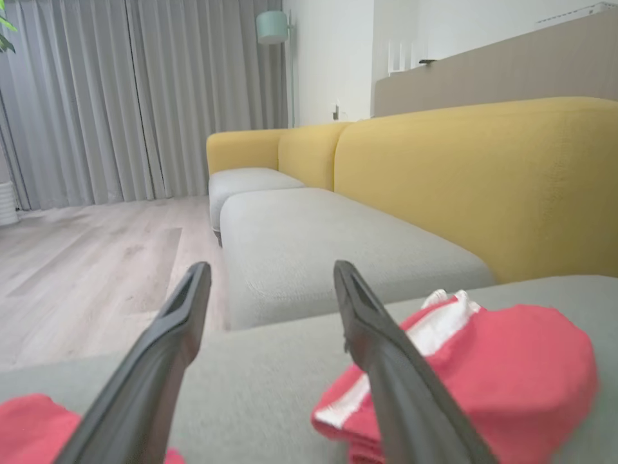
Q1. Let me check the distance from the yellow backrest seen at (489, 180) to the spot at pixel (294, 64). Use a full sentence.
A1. Measured in 3D, the distance from the yellow backrest seen at (489, 180) to the spot at pixel (294, 64) is 286.5 centimeters.

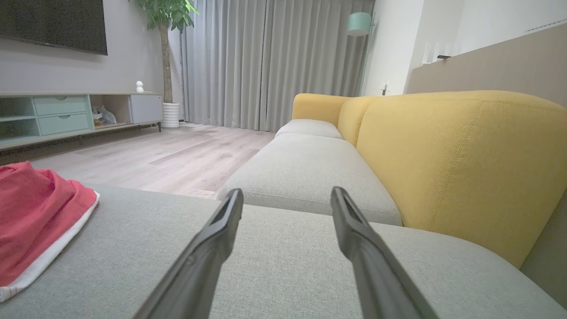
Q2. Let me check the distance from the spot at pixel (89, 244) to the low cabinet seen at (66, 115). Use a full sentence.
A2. Measured in 3D, the distance from the spot at pixel (89, 244) to the low cabinet seen at (66, 115) is 216.5 centimeters.

